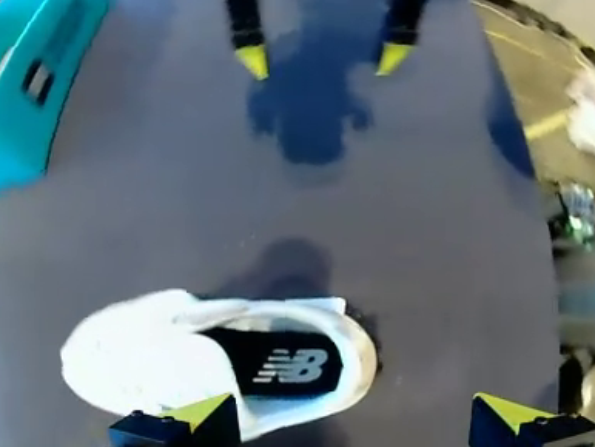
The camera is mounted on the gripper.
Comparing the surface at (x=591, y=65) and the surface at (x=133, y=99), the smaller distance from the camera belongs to the surface at (x=133, y=99).
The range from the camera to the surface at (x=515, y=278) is 31 centimetres.
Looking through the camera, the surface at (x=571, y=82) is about 144 centimetres away.
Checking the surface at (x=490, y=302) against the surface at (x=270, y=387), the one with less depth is the surface at (x=270, y=387).
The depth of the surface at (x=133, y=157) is 34 centimetres.
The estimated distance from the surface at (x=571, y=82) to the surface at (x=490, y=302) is 219 centimetres.
